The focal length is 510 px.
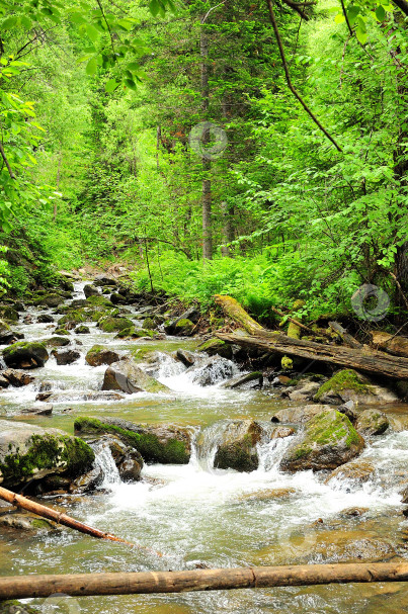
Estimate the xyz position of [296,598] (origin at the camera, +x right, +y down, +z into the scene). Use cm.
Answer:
(79, 251, 435)

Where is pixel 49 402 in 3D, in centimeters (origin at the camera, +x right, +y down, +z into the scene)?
(-336, 207, 1092)

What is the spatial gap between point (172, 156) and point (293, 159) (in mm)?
10026

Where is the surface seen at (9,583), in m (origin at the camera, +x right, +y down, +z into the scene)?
(-0.99, 1.40, 2.53)

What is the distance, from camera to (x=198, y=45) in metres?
18.7

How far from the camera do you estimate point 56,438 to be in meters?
6.79

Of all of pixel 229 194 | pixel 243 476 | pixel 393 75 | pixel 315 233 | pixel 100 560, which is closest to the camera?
pixel 100 560

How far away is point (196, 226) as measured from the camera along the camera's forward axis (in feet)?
74.9

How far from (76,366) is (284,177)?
8245 millimetres

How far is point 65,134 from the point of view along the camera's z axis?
2603 cm

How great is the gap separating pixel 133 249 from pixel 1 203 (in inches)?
787

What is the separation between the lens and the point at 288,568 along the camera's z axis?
267cm

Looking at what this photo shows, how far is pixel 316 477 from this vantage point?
284 inches

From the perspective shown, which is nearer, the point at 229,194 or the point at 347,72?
the point at 347,72

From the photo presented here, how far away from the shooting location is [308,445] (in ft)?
25.2

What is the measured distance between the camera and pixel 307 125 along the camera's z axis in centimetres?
1106

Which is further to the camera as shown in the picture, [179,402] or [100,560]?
[179,402]

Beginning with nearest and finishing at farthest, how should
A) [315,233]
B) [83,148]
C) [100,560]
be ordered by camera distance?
1. [100,560]
2. [315,233]
3. [83,148]

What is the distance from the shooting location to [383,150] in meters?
9.36

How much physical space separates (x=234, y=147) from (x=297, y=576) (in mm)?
17723

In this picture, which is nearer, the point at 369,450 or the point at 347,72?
the point at 369,450

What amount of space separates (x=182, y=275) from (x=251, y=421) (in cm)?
1377

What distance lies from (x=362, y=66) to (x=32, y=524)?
9251 millimetres
